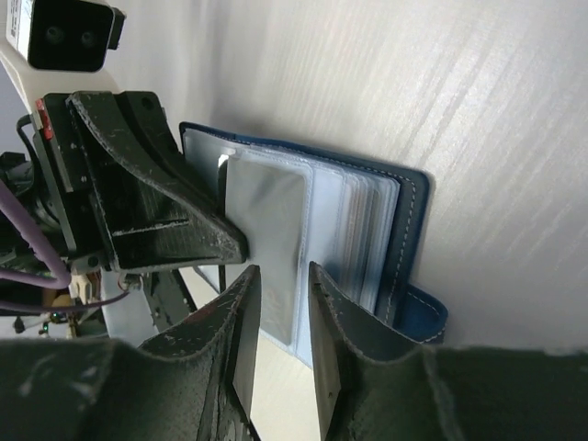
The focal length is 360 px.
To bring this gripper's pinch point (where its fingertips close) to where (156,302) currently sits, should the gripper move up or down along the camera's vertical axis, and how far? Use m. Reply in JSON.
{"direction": "down", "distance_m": 0.075}

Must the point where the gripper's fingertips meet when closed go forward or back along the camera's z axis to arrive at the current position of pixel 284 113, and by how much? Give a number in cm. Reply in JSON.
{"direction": "forward", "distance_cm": 3.4}

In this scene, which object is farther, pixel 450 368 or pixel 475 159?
pixel 475 159

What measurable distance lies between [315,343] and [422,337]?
37 mm

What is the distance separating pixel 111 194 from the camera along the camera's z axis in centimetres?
19.7

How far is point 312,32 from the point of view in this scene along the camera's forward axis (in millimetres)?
158

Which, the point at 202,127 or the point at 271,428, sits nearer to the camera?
the point at 202,127

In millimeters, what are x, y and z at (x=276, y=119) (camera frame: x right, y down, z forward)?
(-9, -54, 189)

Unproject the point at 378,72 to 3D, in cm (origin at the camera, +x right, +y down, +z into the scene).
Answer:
(3.1, -5.5, 13.1)

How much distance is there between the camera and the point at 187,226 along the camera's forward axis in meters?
0.188

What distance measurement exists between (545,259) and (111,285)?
812 millimetres

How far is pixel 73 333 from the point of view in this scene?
2.592 m

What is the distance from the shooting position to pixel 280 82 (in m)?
0.181

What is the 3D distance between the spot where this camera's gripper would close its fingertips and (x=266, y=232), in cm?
2.7

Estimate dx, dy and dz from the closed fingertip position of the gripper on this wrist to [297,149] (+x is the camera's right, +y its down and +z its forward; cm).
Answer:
(0.5, -5.6, 2.4)

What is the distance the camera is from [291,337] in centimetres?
17.3

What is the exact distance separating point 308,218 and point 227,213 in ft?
0.182

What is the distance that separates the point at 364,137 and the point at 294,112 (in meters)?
0.048

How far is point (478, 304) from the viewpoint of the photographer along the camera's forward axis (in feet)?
0.366

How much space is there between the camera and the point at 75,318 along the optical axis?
2717mm

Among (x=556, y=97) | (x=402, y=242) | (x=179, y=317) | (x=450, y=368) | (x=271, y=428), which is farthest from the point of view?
(x=179, y=317)

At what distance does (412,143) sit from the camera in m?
0.124

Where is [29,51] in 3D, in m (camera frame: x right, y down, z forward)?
(-0.137, -0.089, 0.185)

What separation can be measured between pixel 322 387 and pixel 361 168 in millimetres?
79

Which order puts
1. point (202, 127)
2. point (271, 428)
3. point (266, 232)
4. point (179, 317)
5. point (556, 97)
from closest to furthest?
point (556, 97) < point (266, 232) < point (202, 127) < point (271, 428) < point (179, 317)

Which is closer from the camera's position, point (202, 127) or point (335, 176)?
point (335, 176)
